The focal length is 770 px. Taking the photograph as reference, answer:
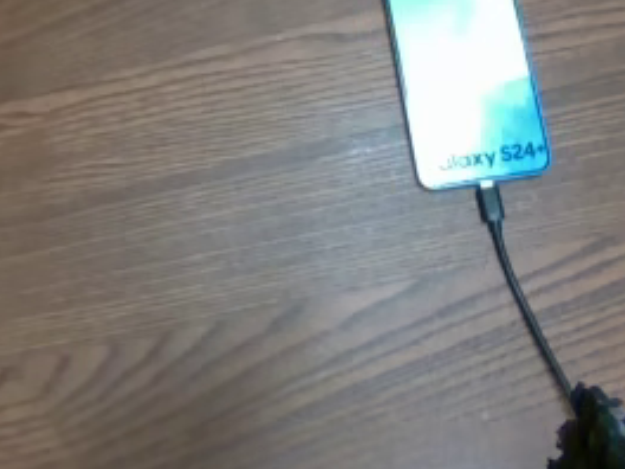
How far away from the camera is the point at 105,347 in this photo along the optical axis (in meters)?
0.452

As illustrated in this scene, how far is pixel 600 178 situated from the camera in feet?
1.538

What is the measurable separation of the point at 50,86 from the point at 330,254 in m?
0.204

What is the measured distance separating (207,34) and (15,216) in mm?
165

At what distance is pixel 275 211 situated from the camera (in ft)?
1.515

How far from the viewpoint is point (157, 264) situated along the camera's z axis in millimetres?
457

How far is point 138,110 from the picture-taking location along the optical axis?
18.33 inches

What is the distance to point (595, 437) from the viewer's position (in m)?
0.099

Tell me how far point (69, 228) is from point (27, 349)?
77 mm

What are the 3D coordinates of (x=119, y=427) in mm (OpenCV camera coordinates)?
(-113, 112, 449)

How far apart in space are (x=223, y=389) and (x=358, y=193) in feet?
0.457

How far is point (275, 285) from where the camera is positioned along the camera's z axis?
0.458 metres

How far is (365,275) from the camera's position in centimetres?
46.0

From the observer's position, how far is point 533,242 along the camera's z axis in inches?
18.29

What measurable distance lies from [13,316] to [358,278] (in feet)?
0.684

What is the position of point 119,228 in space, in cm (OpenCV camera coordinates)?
(-11.8, -0.4, 45.9)

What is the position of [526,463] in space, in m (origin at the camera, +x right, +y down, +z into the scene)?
(0.115, 0.124, 0.453)

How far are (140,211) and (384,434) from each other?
19.0 centimetres
